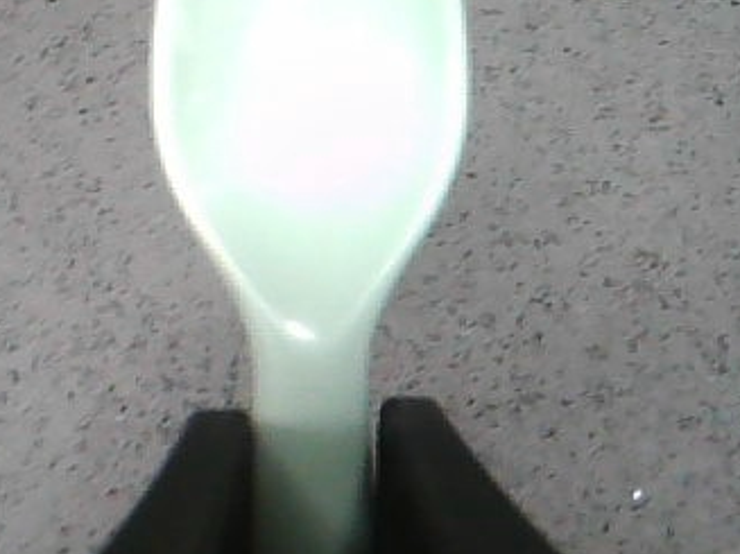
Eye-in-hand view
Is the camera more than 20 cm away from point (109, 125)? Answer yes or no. Yes.
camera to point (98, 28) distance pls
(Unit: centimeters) Roughly 35.1 cm from the viewpoint.
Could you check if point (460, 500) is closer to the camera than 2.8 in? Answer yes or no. No.
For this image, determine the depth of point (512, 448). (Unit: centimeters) The camera is 30.3 cm from point (512, 448).
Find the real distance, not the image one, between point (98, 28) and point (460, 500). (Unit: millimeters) roughly 288 mm
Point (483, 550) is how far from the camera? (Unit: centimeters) Maybe 8.9 cm.
